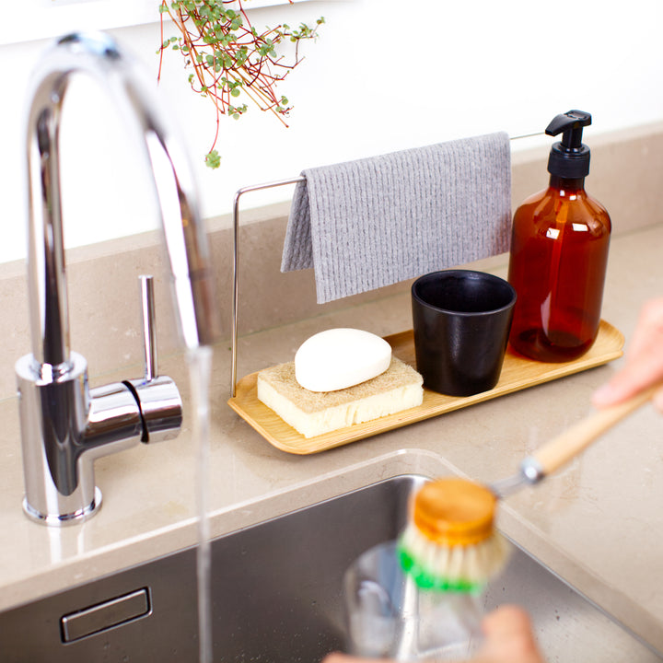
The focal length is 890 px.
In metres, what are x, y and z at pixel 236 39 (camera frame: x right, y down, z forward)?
(-0.10, -0.30, 0.90)

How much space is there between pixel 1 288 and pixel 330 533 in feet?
1.32

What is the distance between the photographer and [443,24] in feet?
3.63

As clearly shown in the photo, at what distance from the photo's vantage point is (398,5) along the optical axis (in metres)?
1.06

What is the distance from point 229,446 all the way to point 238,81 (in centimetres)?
38

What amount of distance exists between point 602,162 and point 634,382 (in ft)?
2.57

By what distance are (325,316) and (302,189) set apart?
10.7 inches

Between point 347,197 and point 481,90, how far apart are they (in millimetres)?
394

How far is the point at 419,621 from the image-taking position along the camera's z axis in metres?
0.79

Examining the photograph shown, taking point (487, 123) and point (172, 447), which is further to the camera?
point (487, 123)

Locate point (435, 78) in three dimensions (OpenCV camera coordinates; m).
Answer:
(0.13, -0.32, 1.13)

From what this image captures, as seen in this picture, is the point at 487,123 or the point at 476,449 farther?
the point at 487,123

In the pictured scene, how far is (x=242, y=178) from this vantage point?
103 cm

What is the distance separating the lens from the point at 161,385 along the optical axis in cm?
75

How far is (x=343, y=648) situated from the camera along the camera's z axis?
2.81 feet

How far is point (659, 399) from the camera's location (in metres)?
0.61

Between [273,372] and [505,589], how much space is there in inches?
12.0

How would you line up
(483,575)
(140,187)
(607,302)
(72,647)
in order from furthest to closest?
(607,302) > (140,187) > (72,647) > (483,575)

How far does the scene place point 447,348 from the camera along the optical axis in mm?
875

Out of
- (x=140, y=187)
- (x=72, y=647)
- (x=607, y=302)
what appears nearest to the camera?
(x=72, y=647)

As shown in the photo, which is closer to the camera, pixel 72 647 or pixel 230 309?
pixel 72 647

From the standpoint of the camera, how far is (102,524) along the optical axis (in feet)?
2.49

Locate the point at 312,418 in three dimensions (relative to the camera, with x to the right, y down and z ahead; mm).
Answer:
(-18, 81, 832)
